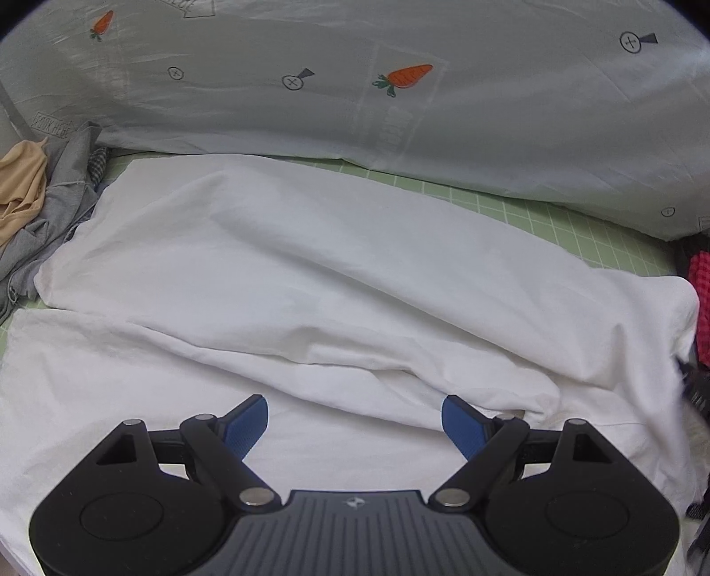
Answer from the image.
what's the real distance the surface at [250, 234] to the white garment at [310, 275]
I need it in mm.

Roughly 84 mm.

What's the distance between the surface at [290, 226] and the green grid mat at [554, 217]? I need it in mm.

Somewhere around 368 mm.

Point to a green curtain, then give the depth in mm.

I don't see a green curtain.

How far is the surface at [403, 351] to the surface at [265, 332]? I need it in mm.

I get 119 mm.

